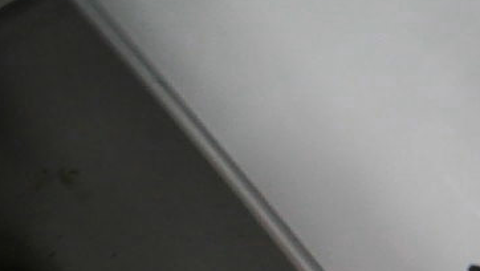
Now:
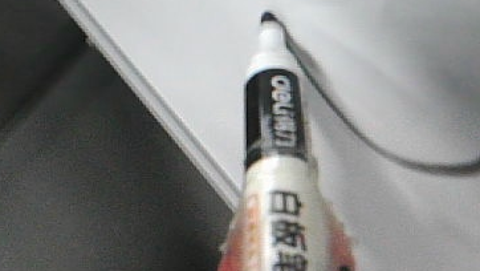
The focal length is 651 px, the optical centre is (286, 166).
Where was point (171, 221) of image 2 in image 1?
out of view
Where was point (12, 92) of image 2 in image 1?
out of view
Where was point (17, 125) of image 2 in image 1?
out of view
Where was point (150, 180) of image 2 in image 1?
out of view
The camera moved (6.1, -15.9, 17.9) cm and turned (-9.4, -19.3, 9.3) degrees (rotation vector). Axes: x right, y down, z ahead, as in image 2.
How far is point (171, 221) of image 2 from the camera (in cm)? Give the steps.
Same point in image 1: out of view, so can't triangulate
Depth ≈ 105.9 cm
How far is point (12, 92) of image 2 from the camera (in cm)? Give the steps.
Same point in image 1: out of view, so can't triangulate
Depth ≈ 111.5 cm
